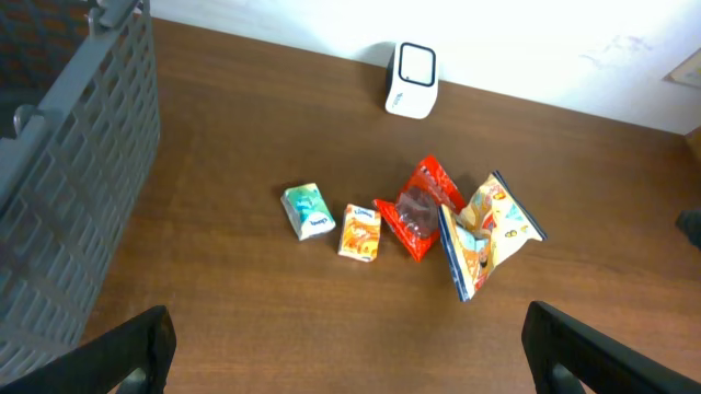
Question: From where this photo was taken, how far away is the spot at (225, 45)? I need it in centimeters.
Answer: Around 66.2cm.

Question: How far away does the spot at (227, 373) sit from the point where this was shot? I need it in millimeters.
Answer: Around 399mm.

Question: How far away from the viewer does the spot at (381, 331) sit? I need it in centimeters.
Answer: Around 47.0cm.

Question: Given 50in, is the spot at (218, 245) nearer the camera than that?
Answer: Yes.

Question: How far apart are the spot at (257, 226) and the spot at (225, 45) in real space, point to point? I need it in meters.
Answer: Around 0.379m.

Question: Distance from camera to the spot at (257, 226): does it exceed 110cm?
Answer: No.

